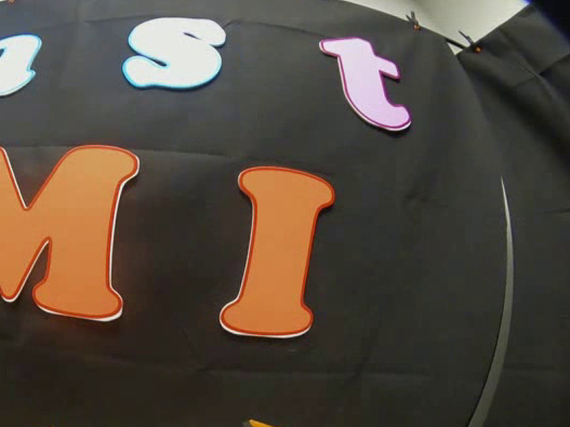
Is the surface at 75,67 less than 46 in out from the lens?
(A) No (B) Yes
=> (B) Yes
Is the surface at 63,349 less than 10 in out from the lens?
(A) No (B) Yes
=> (A) No
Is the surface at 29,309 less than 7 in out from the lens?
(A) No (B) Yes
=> (A) No
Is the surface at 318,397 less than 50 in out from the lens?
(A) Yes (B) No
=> (A) Yes
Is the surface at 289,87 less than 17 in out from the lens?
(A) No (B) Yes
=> (A) No
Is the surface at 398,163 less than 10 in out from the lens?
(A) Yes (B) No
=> (B) No
